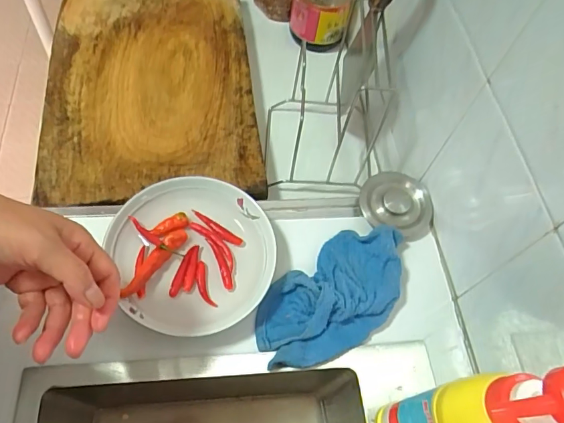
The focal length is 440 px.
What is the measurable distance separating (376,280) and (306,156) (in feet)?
1.22

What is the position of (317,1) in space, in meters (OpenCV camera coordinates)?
(0.056, -0.336, 0.713)

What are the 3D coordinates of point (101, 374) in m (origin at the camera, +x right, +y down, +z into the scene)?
(-0.173, 0.157, 0.413)

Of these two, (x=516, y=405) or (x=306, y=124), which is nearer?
(x=516, y=405)

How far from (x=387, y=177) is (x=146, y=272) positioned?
0.30 meters

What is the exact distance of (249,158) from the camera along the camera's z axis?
620mm

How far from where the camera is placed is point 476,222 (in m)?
0.53

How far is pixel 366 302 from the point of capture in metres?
0.47

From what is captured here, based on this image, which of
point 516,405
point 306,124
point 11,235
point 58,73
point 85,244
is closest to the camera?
point 516,405

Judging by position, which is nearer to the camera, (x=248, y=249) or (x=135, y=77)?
(x=248, y=249)

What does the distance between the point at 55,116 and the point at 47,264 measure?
1.365 feet

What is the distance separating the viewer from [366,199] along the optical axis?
539 millimetres

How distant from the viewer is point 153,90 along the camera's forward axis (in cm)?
65.1

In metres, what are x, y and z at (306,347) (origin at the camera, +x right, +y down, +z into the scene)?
(0.024, 0.134, 0.441)

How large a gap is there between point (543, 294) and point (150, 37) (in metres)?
0.66

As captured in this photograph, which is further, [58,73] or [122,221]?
[58,73]

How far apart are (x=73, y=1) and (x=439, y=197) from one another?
2.179 ft

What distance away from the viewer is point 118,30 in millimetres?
724

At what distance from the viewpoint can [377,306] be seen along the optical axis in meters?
0.47

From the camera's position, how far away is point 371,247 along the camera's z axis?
0.49 m

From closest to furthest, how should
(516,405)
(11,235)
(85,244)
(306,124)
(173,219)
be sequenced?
(516,405), (11,235), (85,244), (173,219), (306,124)

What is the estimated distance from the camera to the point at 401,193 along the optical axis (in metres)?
0.53

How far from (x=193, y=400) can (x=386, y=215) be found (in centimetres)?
33.8
